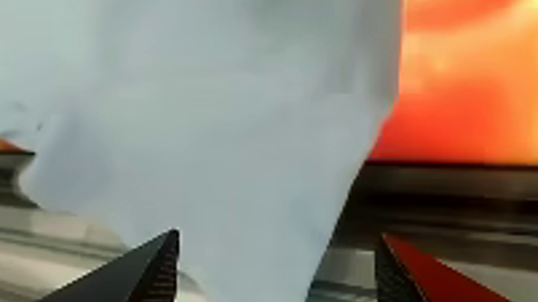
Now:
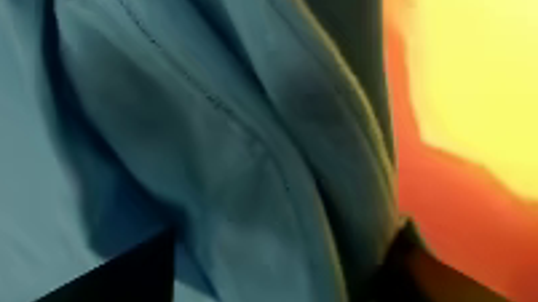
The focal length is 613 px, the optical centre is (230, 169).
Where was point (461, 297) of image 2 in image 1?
on the gripper
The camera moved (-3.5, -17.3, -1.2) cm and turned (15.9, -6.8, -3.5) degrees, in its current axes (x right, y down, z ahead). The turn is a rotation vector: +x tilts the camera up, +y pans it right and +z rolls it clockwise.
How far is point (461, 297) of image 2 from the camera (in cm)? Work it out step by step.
In image 1: it moves with the camera, so can't triangulate
Depth by eye ≈ 12.9 cm
